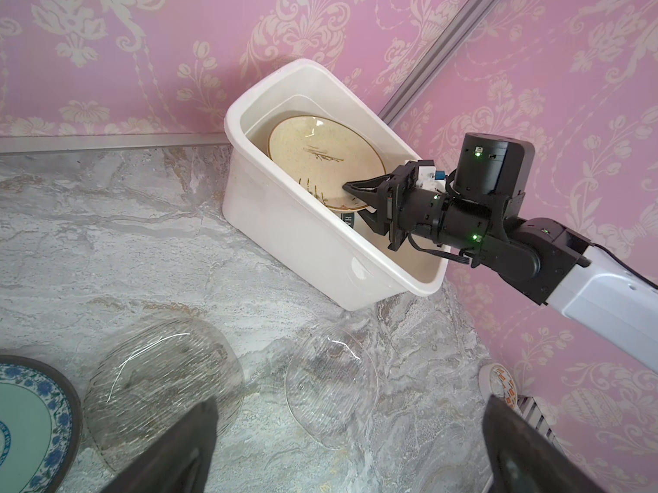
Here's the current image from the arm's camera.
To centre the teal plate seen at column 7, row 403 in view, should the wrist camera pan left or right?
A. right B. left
B
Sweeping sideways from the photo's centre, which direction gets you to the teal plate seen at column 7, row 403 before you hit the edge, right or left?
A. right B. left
B
